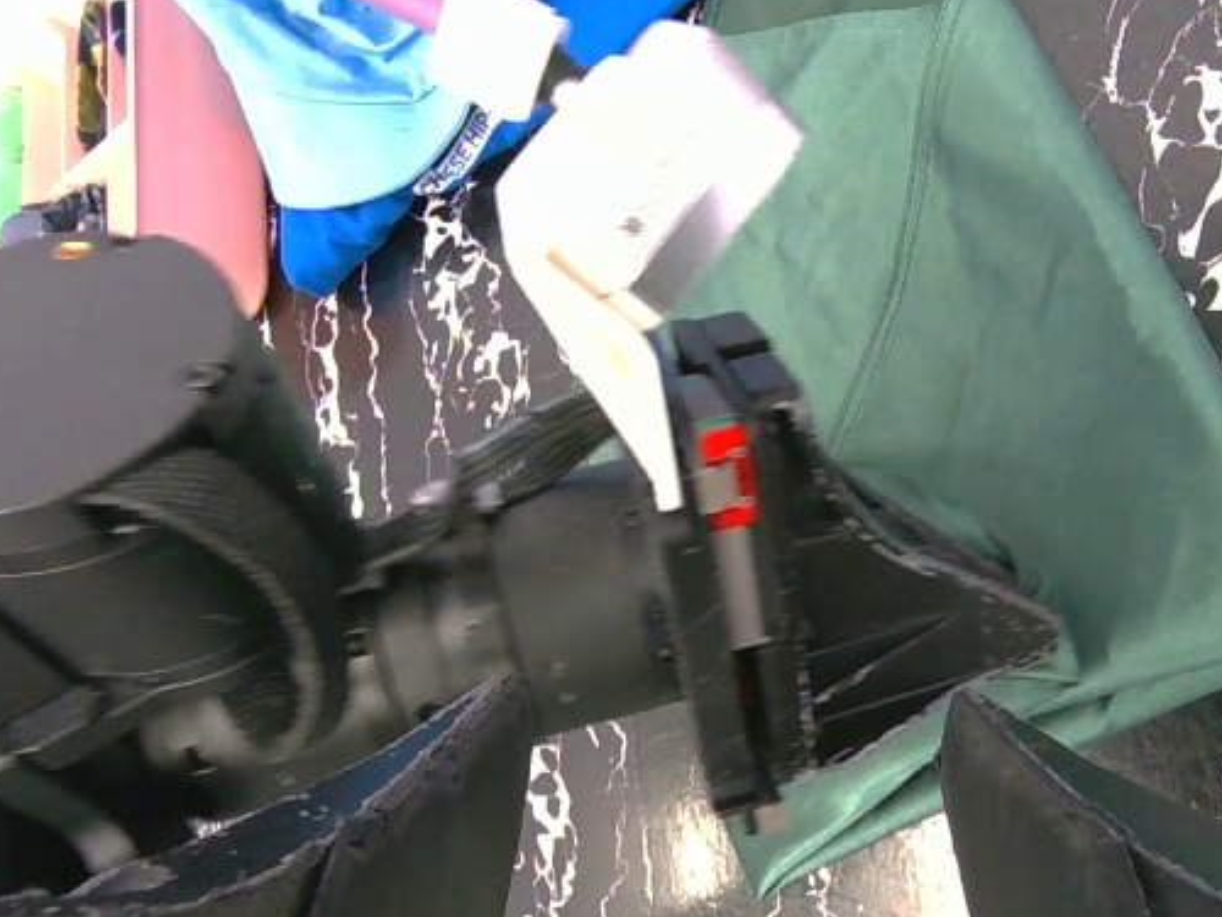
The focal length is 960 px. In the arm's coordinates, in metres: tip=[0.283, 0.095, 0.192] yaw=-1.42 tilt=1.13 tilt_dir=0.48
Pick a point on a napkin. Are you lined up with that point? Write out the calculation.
Napkin: pixel (1069, 380)
Where the gripper would land if lowered vertically: (1060, 722)
Offset right in the image ~ 0.011 m
Offset up in the image ~ 0.107 m
Image right, in the arm's axes = (cos(yaw), sin(yaw)) = (cos(-1.42), sin(-1.42)) = (0.150, -0.989)
Image up, in the arm's axes = (-sin(yaw), cos(yaw)) = (0.989, 0.150)
Move = offset right * image right + offset up * image up = 0.011 * (0.150, -0.989) + 0.107 * (0.989, 0.150) = (0.107, 0.005) m
New position = tip + move = (0.283, 0.095) + (0.107, 0.005) = (0.390, 0.100) m
Length of the move = sqrt(0.107**2 + 0.005**2) = 0.107 m
Lined up (within 0.02 m)? 0.107 >= 0.02, so no
